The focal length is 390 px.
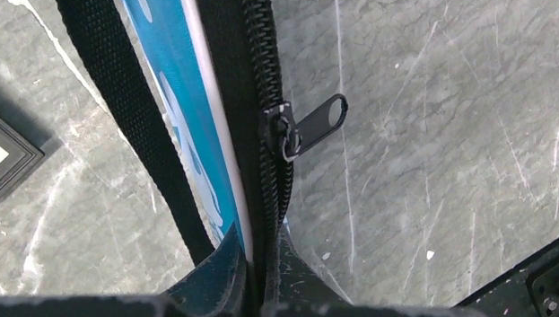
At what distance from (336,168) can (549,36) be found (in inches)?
8.80

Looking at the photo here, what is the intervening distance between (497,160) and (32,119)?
38.6 cm

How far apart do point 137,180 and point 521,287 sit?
40.2 cm

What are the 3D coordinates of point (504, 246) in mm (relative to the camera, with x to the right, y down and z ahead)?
(230, 90, 386)

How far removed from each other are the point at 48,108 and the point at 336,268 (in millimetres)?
263

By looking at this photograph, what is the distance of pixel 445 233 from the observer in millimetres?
366

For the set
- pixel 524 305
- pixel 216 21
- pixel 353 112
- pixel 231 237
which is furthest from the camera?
pixel 524 305

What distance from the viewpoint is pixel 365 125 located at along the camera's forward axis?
322mm

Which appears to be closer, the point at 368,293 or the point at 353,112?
the point at 353,112

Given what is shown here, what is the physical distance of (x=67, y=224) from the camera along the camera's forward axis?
286 millimetres

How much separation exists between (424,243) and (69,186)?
1.013ft

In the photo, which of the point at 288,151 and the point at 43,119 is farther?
the point at 43,119

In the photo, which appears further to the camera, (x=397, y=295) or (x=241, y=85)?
(x=397, y=295)

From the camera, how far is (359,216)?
0.340 meters

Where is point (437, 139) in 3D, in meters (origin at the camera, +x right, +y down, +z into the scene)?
(0.139, -0.016, 0.341)

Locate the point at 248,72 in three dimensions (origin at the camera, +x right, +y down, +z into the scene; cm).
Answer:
(-0.6, -1.7, 8.0)

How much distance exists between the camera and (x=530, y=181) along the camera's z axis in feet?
1.231

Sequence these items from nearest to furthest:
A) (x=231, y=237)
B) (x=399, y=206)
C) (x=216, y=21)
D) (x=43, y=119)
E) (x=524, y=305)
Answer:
(x=216, y=21) → (x=231, y=237) → (x=43, y=119) → (x=399, y=206) → (x=524, y=305)

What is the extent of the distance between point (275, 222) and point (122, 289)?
26.1cm

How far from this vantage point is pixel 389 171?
13.27 inches

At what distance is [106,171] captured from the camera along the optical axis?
0.284m

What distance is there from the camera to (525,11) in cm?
33.2

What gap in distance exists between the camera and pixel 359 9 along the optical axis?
0.985ft
